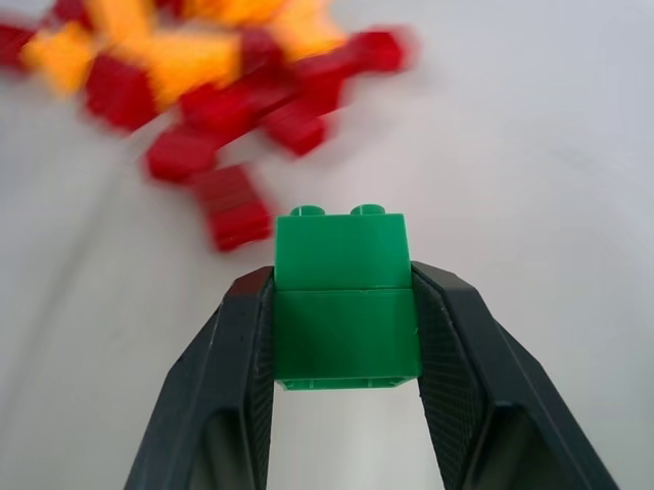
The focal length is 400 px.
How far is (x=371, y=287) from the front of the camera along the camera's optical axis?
0.296 ft

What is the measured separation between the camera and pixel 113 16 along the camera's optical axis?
26.2 cm

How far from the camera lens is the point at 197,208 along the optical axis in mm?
204

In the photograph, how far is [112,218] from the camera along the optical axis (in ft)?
0.639

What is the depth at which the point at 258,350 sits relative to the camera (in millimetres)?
66

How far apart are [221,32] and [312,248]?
271 millimetres

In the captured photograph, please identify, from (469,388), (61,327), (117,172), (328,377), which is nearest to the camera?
(469,388)

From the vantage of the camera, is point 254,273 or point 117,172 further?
point 117,172

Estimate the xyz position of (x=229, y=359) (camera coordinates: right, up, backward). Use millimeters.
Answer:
(-14, -18, -63)

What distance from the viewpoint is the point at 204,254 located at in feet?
0.614

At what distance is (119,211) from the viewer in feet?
0.649

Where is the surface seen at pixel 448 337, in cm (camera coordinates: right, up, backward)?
(2.1, -1.6, -6.8)

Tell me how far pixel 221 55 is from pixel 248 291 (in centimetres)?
20.4

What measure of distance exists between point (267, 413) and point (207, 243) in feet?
0.427

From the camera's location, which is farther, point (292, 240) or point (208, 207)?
point (208, 207)

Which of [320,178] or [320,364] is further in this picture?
[320,178]

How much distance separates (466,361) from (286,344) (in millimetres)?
38

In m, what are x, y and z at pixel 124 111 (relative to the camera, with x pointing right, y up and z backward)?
(-0.109, 0.072, -0.221)

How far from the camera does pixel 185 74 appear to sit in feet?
0.768

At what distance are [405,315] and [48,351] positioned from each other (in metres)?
0.143

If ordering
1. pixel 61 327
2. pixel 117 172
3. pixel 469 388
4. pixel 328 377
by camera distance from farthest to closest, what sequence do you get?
1. pixel 117 172
2. pixel 61 327
3. pixel 328 377
4. pixel 469 388

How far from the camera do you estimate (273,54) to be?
0.253 meters

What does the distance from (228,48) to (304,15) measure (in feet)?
0.240
